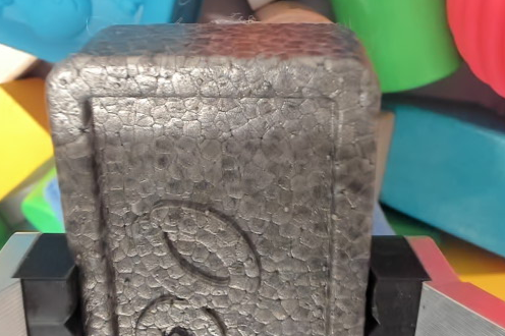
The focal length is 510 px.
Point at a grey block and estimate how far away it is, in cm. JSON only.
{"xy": [215, 145], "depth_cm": 8.5}
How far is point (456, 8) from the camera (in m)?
0.163
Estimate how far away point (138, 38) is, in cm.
9.3
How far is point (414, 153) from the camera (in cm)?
20.8
